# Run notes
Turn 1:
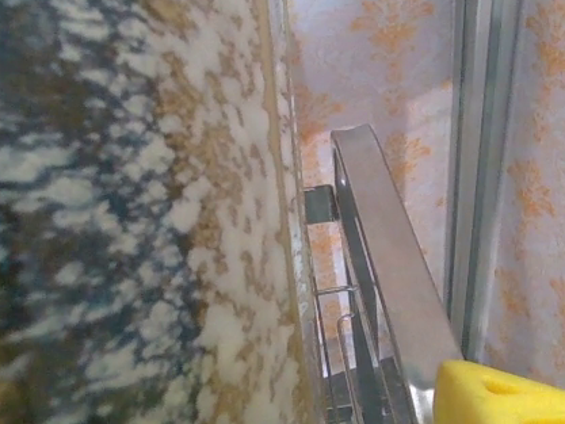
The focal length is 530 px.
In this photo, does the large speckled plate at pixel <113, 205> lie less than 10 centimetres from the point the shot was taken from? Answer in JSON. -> {"estimate": true}
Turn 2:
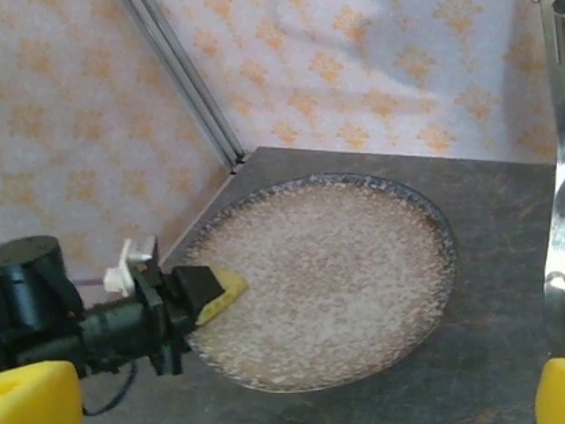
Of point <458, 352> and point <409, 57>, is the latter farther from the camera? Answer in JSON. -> {"estimate": true}
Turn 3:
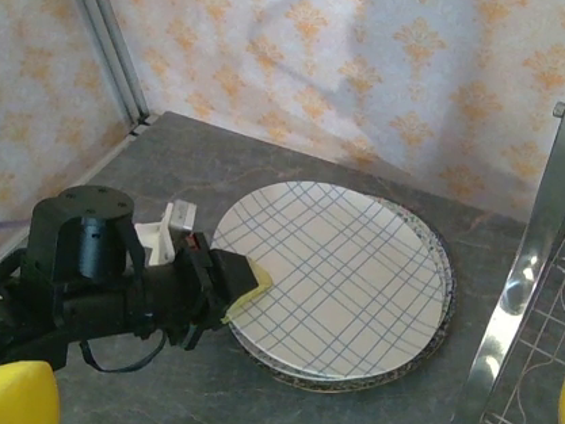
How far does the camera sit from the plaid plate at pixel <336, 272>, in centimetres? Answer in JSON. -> {"estimate_cm": 61.2}
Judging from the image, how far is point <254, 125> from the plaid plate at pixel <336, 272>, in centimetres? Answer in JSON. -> {"estimate_cm": 30.8}
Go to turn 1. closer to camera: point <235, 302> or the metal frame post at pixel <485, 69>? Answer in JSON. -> {"estimate": "point <235, 302>"}
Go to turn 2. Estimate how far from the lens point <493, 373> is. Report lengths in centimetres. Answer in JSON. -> {"estimate_cm": 50.8}
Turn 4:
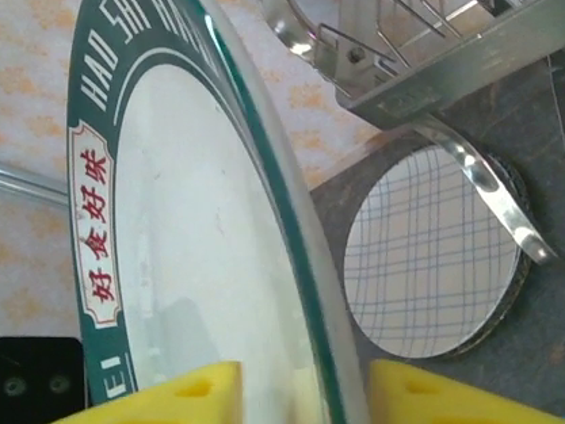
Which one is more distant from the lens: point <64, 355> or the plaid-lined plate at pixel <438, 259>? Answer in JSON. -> {"estimate": "plaid-lined plate at pixel <438, 259>"}
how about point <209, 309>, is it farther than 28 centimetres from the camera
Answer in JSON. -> {"estimate": false}
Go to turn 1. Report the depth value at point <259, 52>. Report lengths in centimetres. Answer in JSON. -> {"estimate_cm": 7.7}
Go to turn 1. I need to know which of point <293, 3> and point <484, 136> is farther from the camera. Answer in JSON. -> {"estimate": "point <484, 136>"}
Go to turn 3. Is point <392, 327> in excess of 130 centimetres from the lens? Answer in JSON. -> {"estimate": false}
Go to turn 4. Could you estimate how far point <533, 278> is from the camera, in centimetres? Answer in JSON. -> {"estimate_cm": 53.7}
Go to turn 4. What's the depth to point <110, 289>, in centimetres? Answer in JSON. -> {"estimate_cm": 19.4}
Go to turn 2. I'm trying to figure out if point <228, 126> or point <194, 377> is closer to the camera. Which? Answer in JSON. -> {"estimate": "point <194, 377>"}
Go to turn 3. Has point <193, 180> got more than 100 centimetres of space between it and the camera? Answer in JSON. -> {"estimate": false}
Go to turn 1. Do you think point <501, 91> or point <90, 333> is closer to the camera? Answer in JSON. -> {"estimate": "point <90, 333>"}
